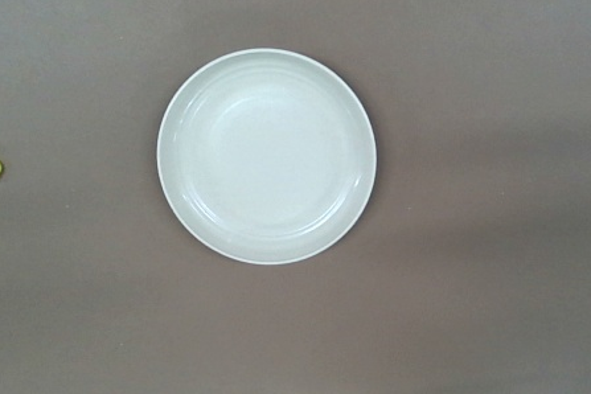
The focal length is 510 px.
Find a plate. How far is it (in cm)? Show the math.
Pixel: (267, 157)
Edges: (157, 156), (376, 156)
Apparent span = 376 - 157 = 219 px
Actual span ≈ 19.8 cm
Distance = focal length * actual span / apparent span = 510 * 19.8 / 219 = 46.1 cm
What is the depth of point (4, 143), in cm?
47.7
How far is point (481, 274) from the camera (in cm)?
52.8
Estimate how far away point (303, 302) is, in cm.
53.5
